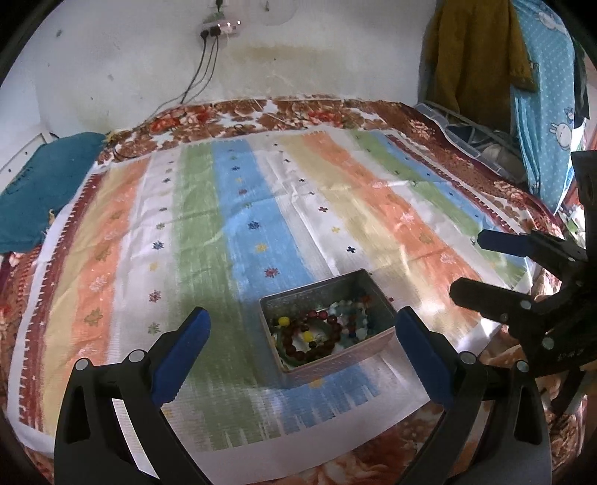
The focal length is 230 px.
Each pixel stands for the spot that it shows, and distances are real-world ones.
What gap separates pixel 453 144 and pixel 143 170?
1.384m

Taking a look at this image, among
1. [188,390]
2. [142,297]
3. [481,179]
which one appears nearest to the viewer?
[188,390]

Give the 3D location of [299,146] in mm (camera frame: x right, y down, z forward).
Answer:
(-9, -321, 686)

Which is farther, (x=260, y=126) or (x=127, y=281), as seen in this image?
(x=260, y=126)

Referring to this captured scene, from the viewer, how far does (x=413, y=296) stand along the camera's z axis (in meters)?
0.322

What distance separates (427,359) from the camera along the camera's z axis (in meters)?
0.072

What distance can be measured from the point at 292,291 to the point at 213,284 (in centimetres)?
13.7

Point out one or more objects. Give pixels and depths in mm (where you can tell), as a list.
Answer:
- dark red bead bracelet [313, 337]
- small grey metal tin [368, 289]: 280 mm

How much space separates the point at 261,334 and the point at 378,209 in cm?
35.7

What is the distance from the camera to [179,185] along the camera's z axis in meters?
0.494

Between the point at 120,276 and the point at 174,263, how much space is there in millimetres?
109

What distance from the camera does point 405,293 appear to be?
1.070 feet

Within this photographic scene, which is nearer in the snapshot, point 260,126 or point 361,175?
point 361,175

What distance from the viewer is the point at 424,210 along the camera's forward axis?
50.8 cm

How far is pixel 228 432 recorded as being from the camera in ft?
0.574

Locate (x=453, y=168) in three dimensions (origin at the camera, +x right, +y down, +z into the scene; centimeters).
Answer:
(63.8, -33.1, 77.7)

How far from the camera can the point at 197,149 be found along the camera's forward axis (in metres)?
0.633

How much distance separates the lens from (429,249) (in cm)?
41.5
